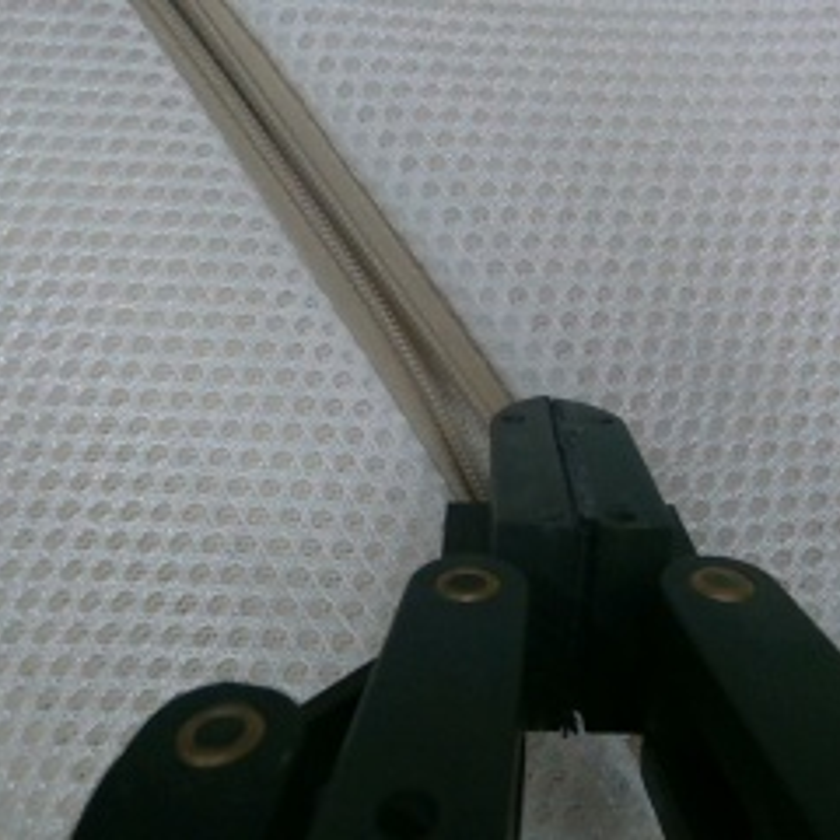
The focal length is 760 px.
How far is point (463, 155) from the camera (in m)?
0.137
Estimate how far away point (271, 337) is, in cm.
12.4
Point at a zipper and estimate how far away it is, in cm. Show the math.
Position in the image: (323, 225)
Edges: (301, 253), (377, 203)
Span in pixels = √((377 - 301)² + (253 - 203)²) = 91 px
Real span ≈ 1.6 cm
Distance = focal length · real span / span in pixels = 760 · 1.6 / 91 = 13.4 cm
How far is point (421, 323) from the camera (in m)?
0.112
